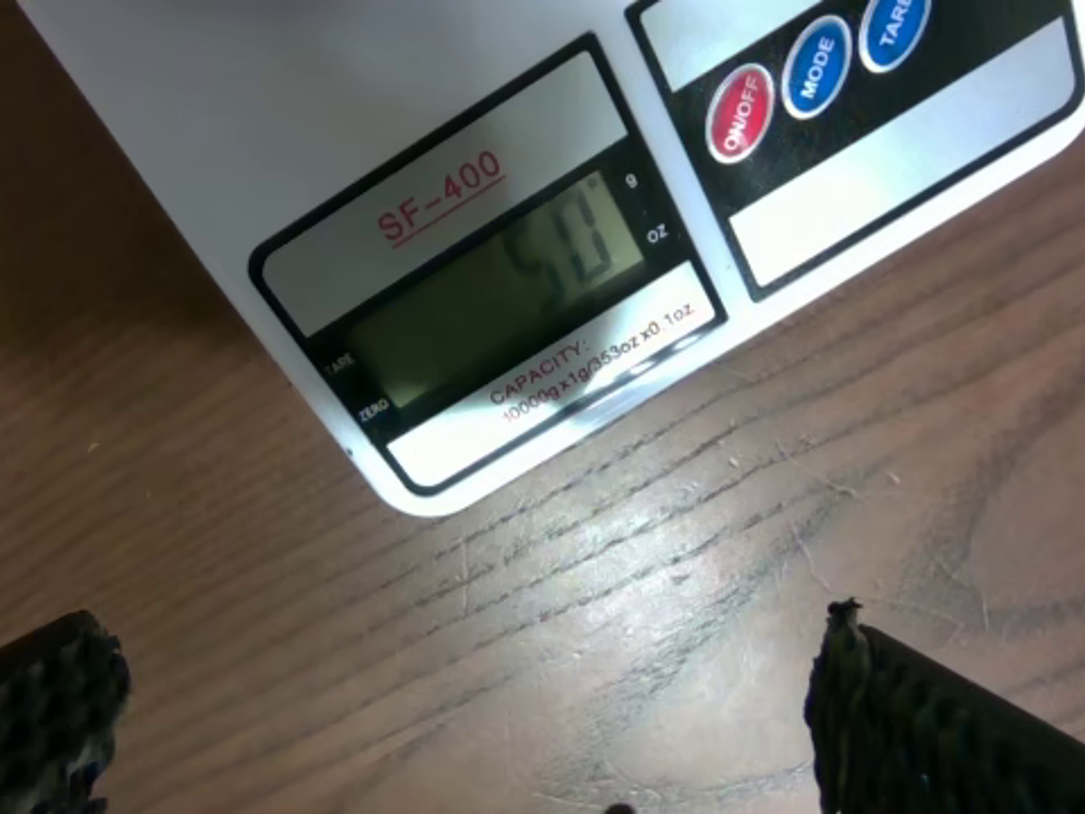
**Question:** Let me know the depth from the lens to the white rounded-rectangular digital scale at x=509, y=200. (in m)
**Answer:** 0.124 m

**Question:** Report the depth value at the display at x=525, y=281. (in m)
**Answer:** 0.130 m

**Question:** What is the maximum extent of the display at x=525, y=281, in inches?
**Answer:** 2.0 in

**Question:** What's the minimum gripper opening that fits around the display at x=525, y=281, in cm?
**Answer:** 1.8 cm

